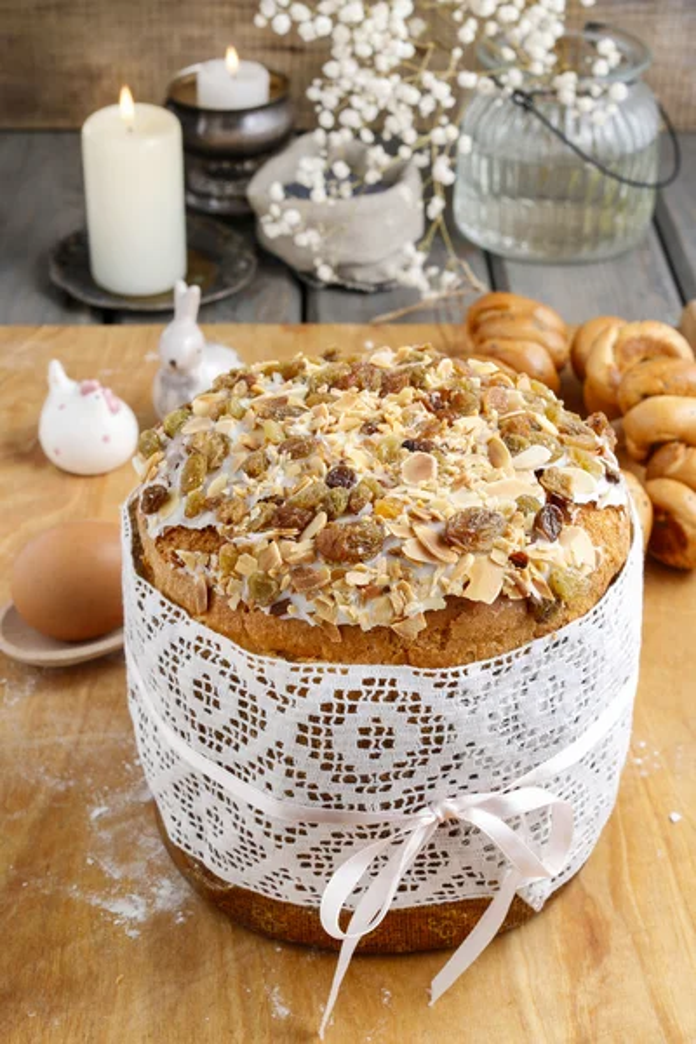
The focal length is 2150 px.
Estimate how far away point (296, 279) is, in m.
1.301
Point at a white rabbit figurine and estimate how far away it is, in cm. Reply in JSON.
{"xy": [187, 355], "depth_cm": 109.3}
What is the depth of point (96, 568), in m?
0.981
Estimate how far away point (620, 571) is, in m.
0.855
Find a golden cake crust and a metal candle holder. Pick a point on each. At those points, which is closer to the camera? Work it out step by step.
Golden cake crust: at (380, 508), depth ≈ 82.2 cm
Metal candle holder: at (227, 141), depth ≈ 131.5 cm
Depths: 82.2 < 131.5
Answer: golden cake crust
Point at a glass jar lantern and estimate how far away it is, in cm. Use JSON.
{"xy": [550, 174], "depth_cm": 127.8}
